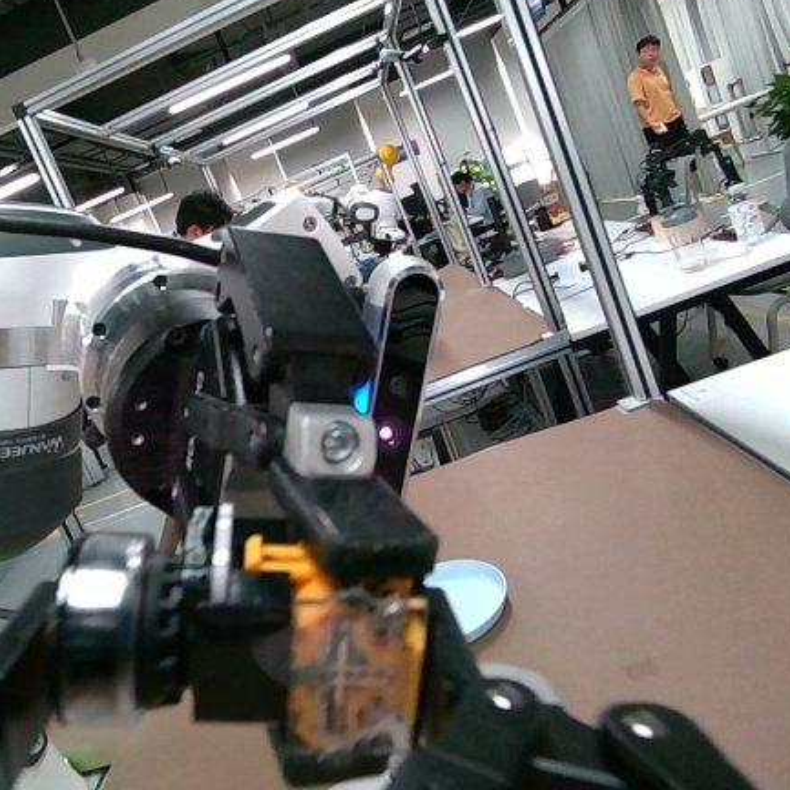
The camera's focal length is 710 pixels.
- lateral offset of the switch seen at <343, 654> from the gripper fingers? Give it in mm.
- right 19 millimetres
